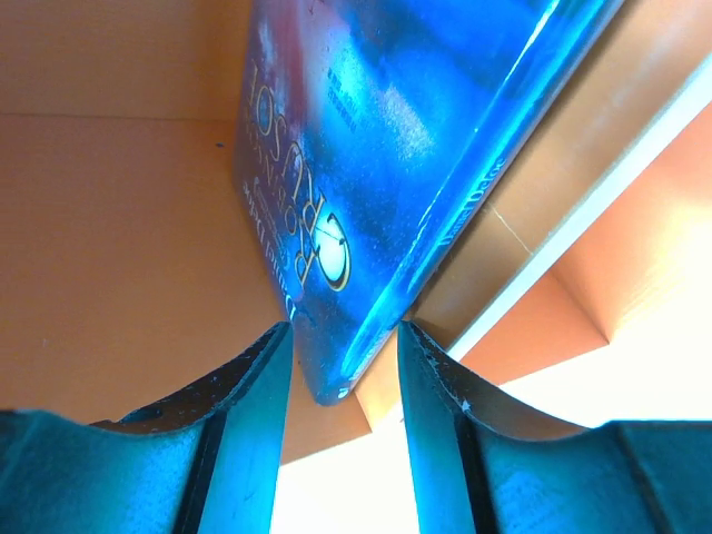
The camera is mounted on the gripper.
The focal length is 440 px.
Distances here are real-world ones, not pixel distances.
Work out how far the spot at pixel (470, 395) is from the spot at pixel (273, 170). About 0.143 meters.
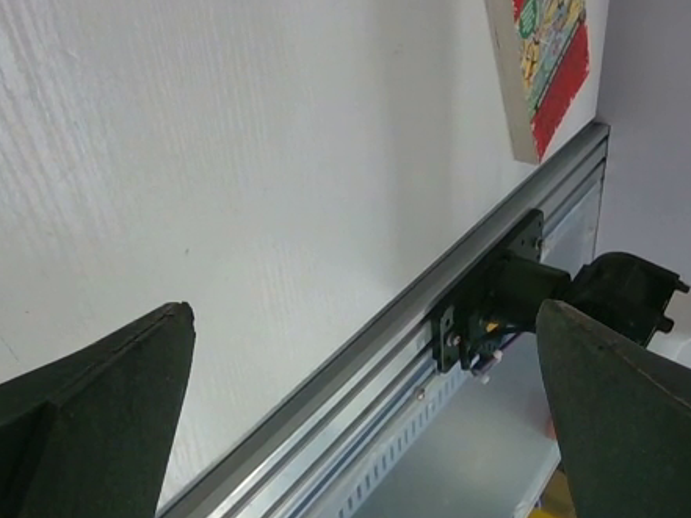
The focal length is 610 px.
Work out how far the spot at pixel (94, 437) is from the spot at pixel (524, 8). About 0.430 meters.
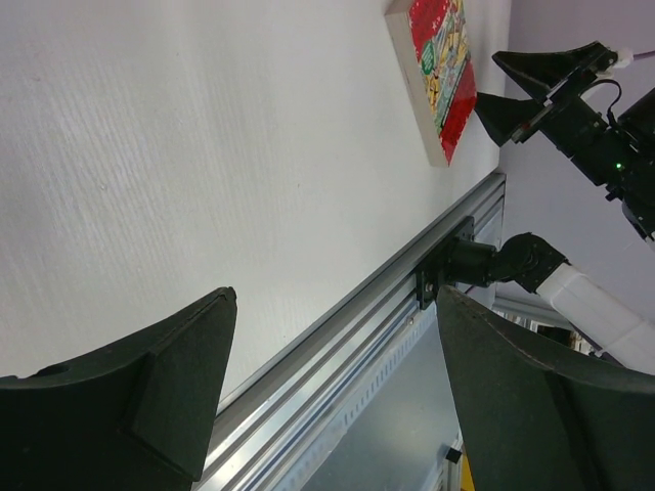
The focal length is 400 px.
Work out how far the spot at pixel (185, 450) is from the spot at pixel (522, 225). About 0.854 meters.
